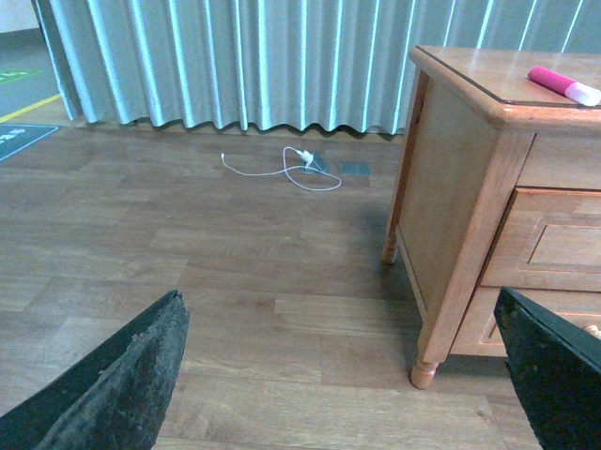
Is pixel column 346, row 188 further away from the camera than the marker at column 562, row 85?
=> yes
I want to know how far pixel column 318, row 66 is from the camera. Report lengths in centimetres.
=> 157.8 centimetres from the camera.
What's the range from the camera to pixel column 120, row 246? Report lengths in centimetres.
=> Estimated at 100.4 centimetres.
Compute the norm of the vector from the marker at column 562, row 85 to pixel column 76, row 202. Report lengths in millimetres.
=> Estimated: 1253 millimetres.
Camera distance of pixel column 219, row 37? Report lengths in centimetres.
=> The depth is 149.6 centimetres.
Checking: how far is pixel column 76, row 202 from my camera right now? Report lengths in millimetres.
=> I'd estimate 1170 millimetres.
